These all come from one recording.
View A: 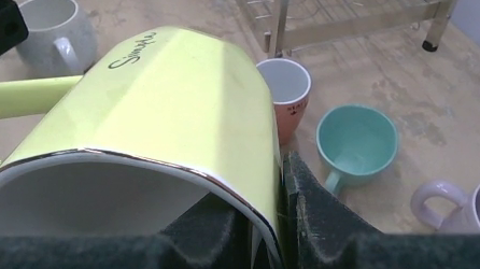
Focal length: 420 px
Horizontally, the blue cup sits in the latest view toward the right.
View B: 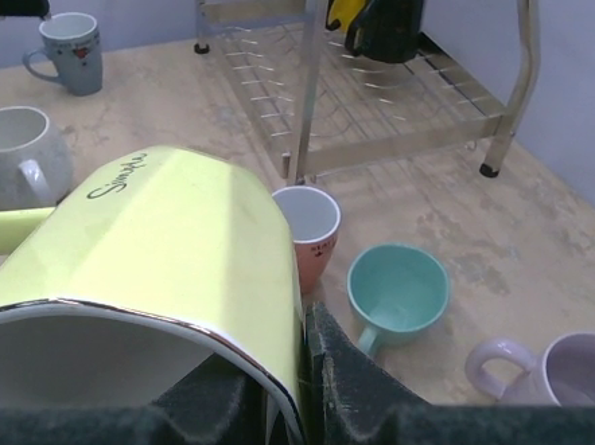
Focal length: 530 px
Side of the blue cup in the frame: right.
